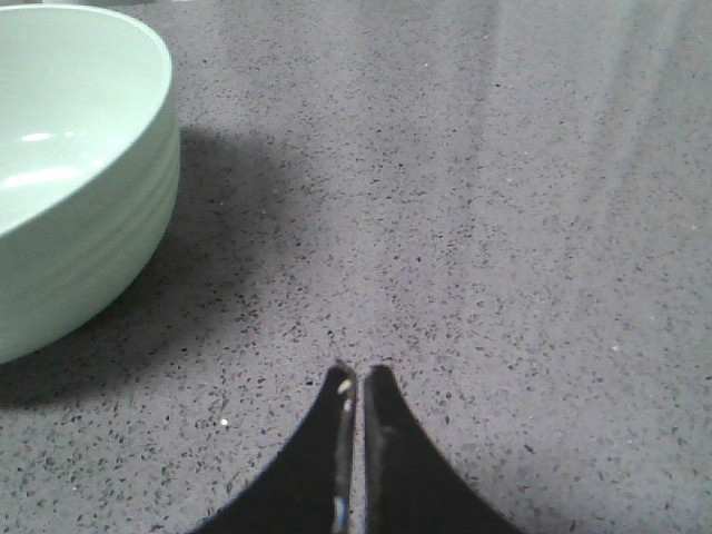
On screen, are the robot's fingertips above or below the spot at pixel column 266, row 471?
The robot's fingertips appear above the spot at pixel column 266, row 471 in the picture.
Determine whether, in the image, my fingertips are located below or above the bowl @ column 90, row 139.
The fingertips appear below the bowl @ column 90, row 139 in the image.
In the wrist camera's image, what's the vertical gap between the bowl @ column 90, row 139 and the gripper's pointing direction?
2.3cm up relative to the gripper axis.
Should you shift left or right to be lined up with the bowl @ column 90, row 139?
Looks like left.
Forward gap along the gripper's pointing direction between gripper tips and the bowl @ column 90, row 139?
Roughly 21.6cm ahead of the tips.
